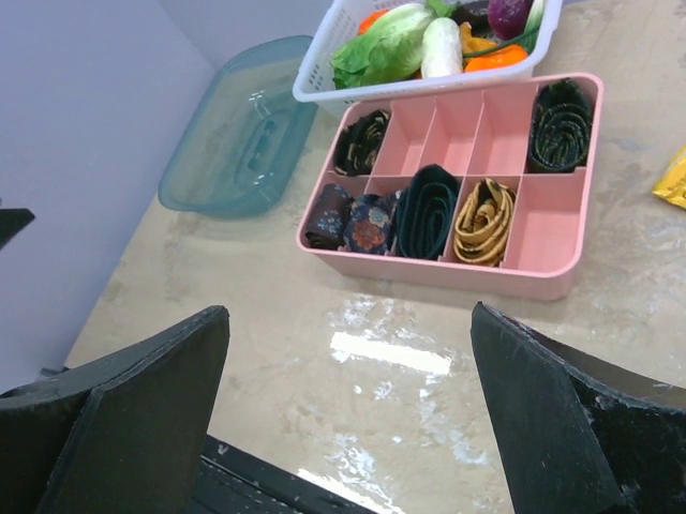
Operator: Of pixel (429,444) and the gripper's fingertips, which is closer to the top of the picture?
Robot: the gripper's fingertips
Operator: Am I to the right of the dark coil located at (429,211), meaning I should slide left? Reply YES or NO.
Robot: NO
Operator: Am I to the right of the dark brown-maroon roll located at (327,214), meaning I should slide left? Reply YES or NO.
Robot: YES
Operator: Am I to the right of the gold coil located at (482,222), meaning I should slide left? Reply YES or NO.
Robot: NO
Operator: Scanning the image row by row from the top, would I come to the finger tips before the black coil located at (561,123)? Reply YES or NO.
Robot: NO
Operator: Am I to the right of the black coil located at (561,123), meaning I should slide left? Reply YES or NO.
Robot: NO
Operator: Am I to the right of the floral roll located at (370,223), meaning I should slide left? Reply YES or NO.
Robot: NO
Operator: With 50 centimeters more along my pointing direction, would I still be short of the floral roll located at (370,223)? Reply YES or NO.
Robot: NO
